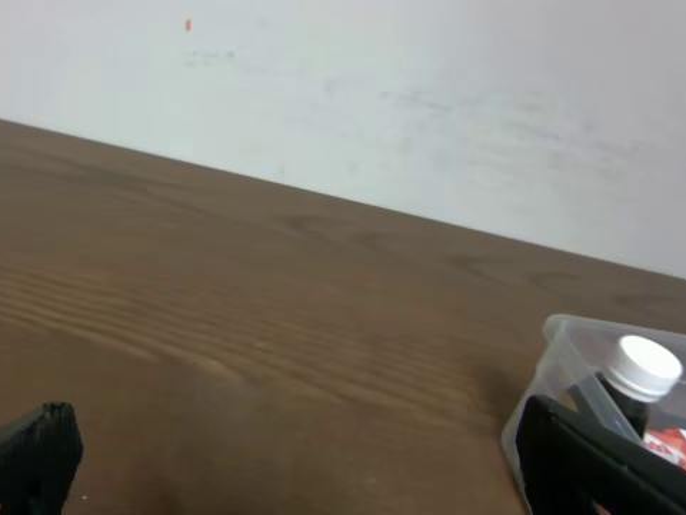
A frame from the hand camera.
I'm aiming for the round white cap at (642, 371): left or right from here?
right
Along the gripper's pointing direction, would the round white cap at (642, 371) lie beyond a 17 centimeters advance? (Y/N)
N
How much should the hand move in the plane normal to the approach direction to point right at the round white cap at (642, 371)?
18.1 centimeters right / 8.2 centimeters down
